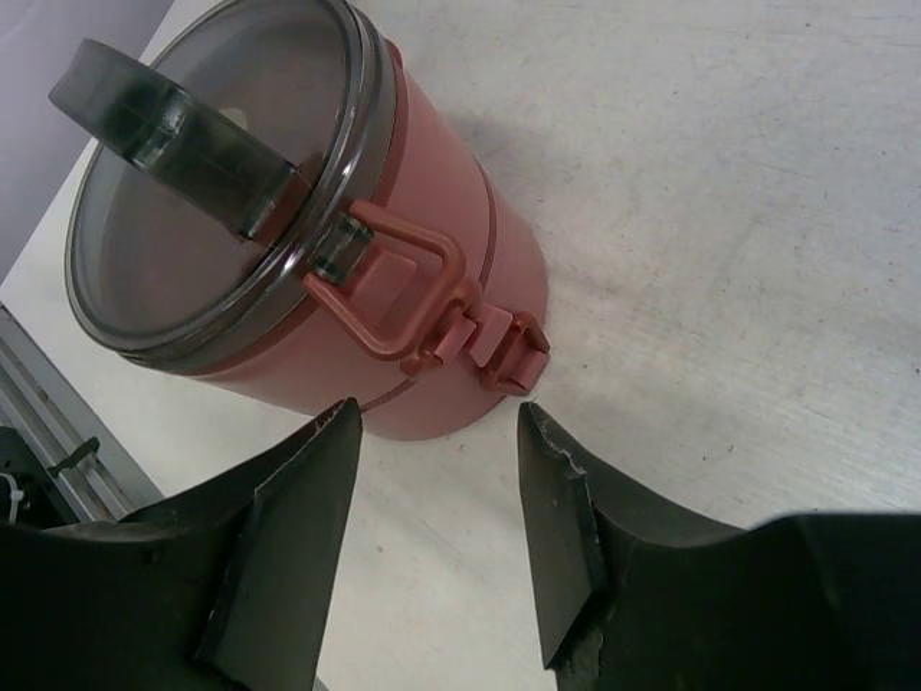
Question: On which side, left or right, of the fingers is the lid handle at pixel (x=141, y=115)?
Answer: Left.

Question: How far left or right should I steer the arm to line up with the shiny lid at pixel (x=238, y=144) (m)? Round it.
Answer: Left by 0.05 m.

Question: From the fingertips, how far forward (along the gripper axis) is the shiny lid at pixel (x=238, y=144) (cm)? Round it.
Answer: 6 cm.

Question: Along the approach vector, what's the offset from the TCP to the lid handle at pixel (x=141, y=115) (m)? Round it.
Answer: 0.06 m.

